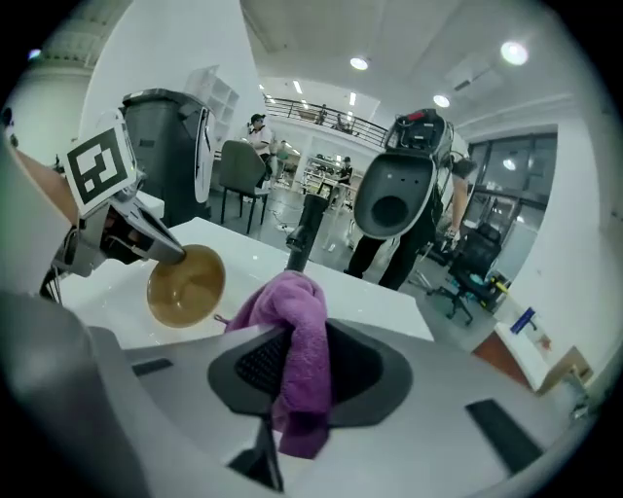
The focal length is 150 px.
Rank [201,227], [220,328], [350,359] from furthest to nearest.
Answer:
[201,227] → [220,328] → [350,359]

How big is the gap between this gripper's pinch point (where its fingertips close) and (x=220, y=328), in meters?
0.15

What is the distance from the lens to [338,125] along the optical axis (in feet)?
12.35

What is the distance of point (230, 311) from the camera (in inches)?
7.82

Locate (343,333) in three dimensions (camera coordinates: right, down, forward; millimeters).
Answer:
(19, 56, 82)

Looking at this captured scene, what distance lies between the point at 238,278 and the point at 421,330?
1.352 ft

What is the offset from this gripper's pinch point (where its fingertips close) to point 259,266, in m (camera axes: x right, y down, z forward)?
(-0.108, -0.003, 0.196)

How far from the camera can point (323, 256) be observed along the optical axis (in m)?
1.44

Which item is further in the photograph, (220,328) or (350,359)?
(220,328)

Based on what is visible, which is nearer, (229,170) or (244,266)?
(244,266)

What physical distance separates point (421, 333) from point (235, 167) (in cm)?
133.6

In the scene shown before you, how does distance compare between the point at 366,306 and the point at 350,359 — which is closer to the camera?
the point at 350,359

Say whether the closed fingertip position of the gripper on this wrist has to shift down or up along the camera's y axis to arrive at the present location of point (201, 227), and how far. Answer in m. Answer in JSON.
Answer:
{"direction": "up", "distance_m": 0.100}

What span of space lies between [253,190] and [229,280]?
1005mm

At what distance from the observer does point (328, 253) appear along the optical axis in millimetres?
1514

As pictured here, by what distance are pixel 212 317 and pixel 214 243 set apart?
19.6cm

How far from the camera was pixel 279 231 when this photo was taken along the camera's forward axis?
1.58 meters

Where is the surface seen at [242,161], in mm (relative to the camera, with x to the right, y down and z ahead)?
(-514, -604, 932)

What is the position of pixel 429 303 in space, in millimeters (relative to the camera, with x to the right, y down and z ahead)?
(1208, 622, 1209)

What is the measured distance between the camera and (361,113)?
3.56m

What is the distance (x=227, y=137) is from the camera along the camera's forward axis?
5.878 ft

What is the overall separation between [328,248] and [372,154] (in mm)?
3963

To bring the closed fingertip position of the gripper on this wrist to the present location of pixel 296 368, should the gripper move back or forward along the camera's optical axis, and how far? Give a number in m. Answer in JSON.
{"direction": "back", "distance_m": 0.028}

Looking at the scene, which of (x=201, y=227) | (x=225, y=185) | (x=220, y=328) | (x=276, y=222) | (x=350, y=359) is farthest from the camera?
(x=276, y=222)

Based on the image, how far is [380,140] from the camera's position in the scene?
149.72 inches

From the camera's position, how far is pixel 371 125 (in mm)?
3666

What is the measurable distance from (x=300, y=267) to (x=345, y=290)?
0.384 ft
